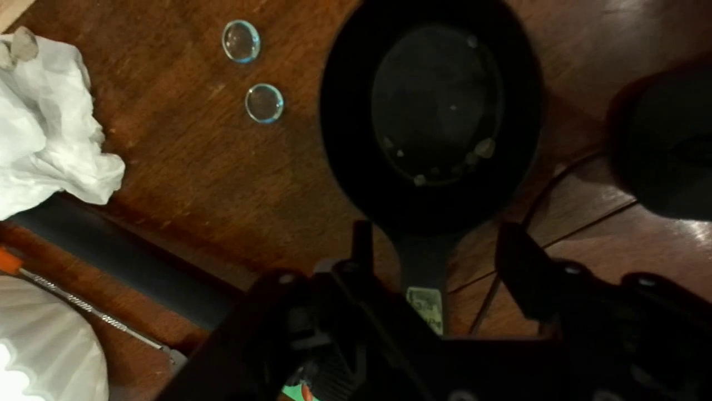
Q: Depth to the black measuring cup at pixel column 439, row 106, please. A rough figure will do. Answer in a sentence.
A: It's roughly 7 inches from the lens.
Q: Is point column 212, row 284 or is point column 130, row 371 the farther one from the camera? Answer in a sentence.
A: Point column 130, row 371 is more distant.
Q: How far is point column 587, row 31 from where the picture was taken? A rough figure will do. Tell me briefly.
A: Somewhere near 6 inches.
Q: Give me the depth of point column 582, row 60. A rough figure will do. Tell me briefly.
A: 6 inches.
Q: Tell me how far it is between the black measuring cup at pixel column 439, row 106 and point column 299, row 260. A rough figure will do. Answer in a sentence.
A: That's roughly 4 inches.
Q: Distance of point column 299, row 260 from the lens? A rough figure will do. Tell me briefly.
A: Around 9 inches.
